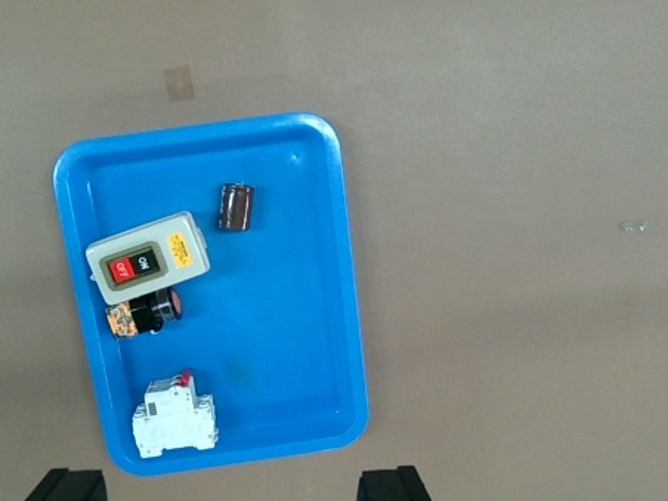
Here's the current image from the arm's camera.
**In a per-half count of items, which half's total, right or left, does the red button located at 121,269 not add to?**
right

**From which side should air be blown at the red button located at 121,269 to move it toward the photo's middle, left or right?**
left

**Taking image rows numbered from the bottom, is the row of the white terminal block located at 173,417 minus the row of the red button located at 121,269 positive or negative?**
negative

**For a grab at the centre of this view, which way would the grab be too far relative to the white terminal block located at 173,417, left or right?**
right

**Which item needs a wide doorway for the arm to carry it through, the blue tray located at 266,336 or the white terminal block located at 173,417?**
the blue tray

